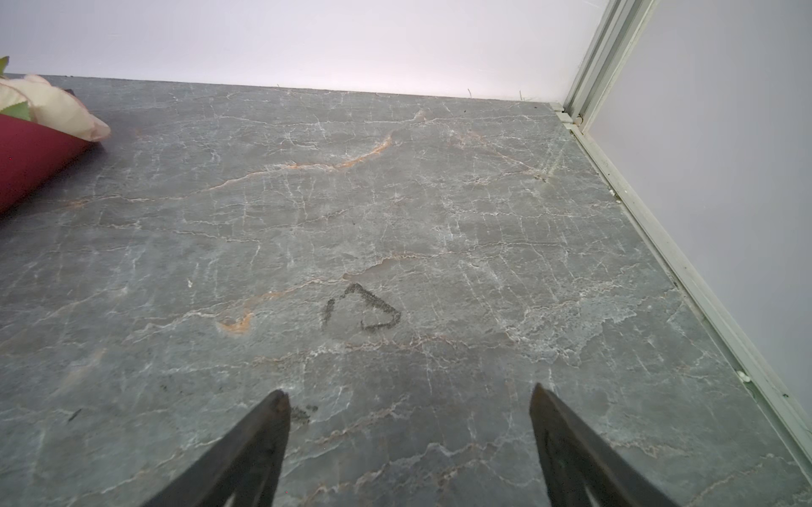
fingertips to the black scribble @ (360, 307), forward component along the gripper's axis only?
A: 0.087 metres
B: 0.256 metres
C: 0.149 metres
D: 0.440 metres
A
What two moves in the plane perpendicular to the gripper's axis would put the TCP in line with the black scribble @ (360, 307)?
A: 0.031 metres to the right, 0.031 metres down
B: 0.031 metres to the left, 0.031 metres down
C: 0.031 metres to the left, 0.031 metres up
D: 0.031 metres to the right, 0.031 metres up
B
